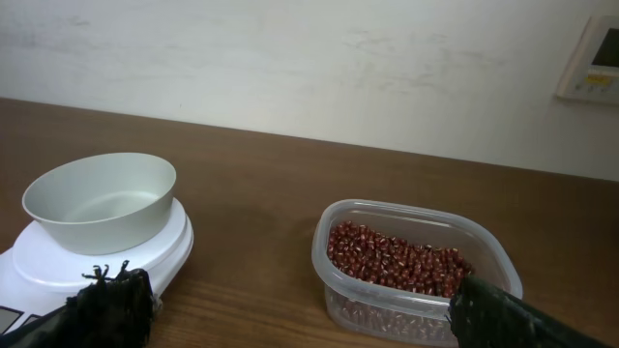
The gripper is, relative to the bowl located at 98,201 in this image, on the right.
the location of the bowl located at 98,201 relative to the white scale located at 42,269, in camera left/right, up/down, forward/back: 1 mm to the right, 50 mm up and 69 mm forward
